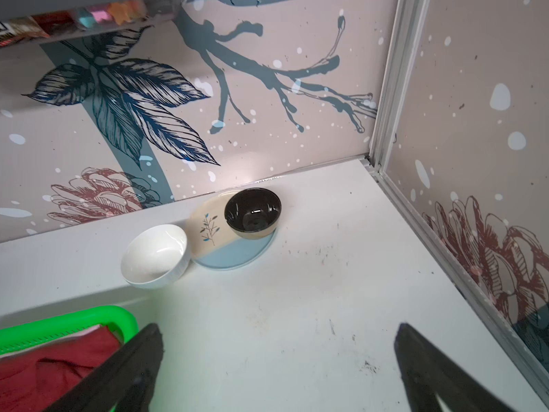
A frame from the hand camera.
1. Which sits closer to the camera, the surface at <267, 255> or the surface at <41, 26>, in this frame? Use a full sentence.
The nearer to the camera, of the surface at <267, 255> and the surface at <41, 26>, is the surface at <41, 26>.
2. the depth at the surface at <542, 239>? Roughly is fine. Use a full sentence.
Seen from the camera, the surface at <542, 239> lies at a depth of 31 cm.
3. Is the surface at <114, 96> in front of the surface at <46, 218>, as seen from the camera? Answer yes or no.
Yes
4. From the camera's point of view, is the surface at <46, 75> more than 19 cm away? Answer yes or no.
Yes
